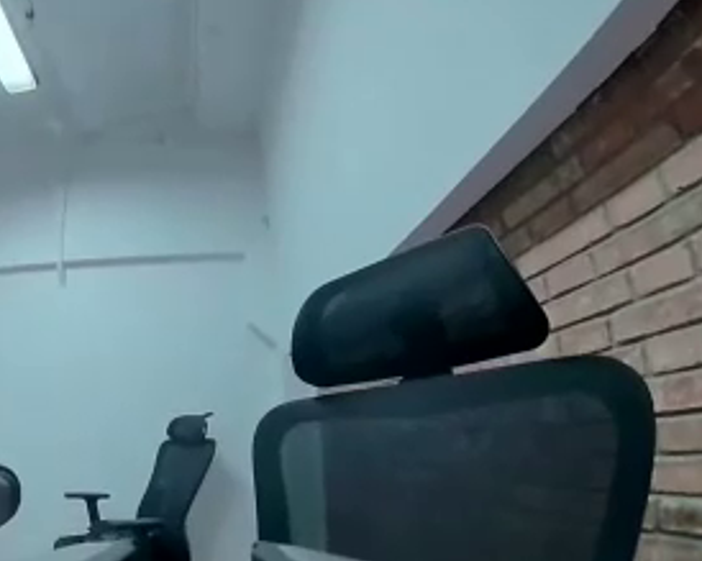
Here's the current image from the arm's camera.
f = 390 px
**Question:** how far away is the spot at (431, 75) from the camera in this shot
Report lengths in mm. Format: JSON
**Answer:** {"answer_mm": 917}

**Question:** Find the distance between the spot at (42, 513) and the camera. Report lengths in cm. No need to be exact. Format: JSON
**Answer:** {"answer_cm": 149}

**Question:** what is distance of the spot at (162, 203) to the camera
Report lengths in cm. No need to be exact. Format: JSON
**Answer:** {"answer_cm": 249}

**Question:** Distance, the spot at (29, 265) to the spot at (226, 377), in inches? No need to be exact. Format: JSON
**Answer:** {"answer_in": 62}

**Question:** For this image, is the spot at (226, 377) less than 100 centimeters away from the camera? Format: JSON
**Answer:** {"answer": false}

